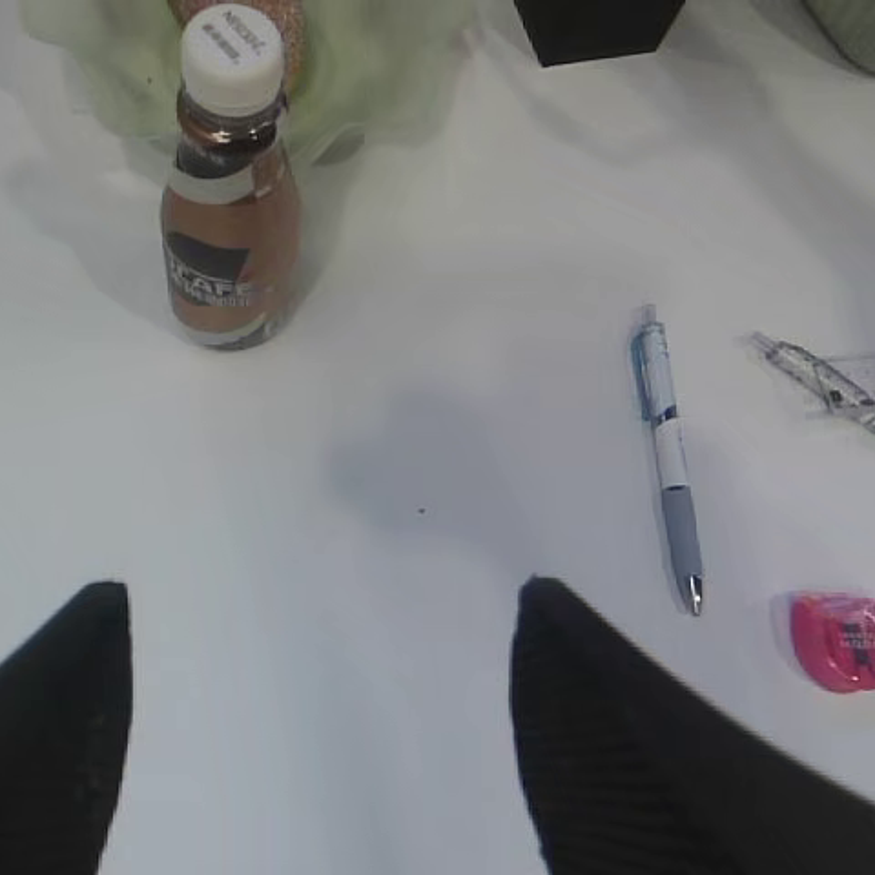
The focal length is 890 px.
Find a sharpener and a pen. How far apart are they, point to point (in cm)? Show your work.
Sharpener: pixel (839, 638), depth ≈ 37.2 cm
Pen: pixel (668, 456), depth ≈ 40.8 cm
Difference in the image plane ≈ 9.1 cm
Depth difference = 40.8 − 37.2 = 3.6 cm
Total distance = √(difference in the image plane² + depth difference²) = √(9.1² + 3.6²) = 9.8 cm
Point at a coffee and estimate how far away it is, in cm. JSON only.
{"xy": [228, 203], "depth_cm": 32.1}
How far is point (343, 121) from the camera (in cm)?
46.9
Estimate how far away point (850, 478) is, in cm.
42.0
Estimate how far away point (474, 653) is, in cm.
37.5
